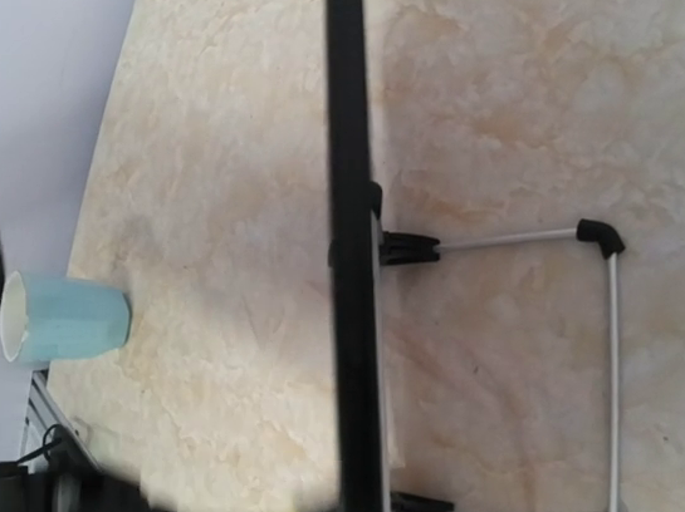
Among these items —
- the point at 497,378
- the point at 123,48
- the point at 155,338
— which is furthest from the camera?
the point at 123,48

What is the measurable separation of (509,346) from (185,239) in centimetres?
33.1

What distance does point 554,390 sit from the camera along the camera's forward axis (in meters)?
0.309

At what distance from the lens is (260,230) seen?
0.486 meters

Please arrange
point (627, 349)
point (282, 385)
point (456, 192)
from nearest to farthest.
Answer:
point (627, 349) → point (456, 192) → point (282, 385)

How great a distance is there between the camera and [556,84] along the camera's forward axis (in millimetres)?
324

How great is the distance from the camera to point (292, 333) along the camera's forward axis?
451 millimetres

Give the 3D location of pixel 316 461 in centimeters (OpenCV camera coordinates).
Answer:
(-1.8, 13.9, 42.1)

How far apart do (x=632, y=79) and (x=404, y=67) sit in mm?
153

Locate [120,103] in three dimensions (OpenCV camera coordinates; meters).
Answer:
(-0.251, -0.172, 0.693)

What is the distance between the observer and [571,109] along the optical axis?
317 millimetres

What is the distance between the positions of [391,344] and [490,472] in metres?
0.099

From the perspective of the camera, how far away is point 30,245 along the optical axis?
2.499 ft

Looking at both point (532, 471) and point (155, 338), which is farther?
point (155, 338)

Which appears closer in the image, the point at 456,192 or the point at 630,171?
the point at 630,171

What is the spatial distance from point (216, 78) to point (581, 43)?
340mm

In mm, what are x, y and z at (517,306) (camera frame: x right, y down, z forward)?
(92, 27, 329)

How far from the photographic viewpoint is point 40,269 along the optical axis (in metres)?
0.781

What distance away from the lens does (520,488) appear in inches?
12.42

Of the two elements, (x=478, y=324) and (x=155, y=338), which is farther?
(x=155, y=338)

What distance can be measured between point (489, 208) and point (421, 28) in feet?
0.431

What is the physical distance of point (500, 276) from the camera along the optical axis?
33.8 cm

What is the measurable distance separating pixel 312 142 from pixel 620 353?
26.0 cm
